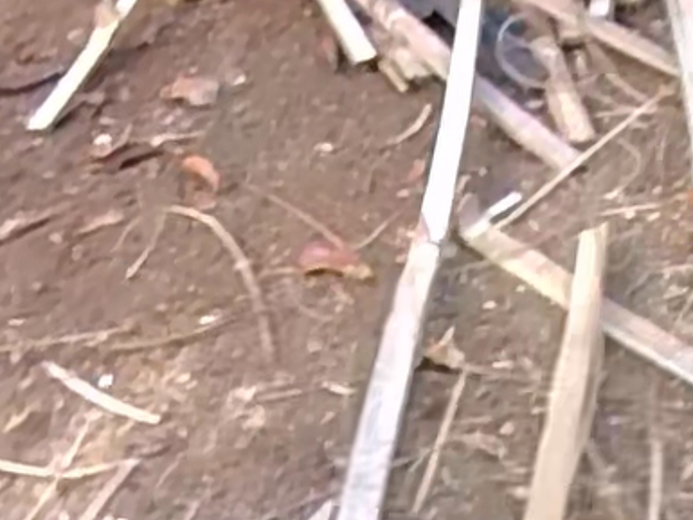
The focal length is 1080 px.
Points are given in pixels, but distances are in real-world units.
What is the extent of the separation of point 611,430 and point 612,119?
40.9 centimetres

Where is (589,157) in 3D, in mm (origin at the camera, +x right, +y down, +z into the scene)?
(228, -95, 993)

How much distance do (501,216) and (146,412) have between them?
0.333 meters

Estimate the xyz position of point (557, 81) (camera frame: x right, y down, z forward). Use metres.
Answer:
(0.220, -0.186, 1.106)

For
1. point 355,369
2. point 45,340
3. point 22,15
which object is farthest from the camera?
point 22,15

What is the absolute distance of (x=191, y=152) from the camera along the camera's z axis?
113.8 centimetres

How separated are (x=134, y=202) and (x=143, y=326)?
190 mm

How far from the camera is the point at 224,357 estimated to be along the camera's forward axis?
2.854 ft

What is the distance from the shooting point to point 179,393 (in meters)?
0.850

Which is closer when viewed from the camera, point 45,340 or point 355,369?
point 355,369

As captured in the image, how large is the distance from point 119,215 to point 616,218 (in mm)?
464

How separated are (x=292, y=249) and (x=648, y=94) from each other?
0.396m

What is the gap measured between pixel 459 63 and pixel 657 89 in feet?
0.694

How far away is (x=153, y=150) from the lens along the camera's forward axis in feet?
3.756

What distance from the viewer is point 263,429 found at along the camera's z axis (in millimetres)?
795

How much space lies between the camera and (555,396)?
761 millimetres

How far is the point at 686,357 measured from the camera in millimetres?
761

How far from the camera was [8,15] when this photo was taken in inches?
59.20

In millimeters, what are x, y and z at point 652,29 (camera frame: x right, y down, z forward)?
(357, -269, 1217)

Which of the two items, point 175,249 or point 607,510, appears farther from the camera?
point 175,249

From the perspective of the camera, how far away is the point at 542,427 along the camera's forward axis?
0.739 meters

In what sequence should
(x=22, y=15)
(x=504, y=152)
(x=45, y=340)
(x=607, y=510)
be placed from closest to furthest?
(x=607, y=510) < (x=45, y=340) < (x=504, y=152) < (x=22, y=15)
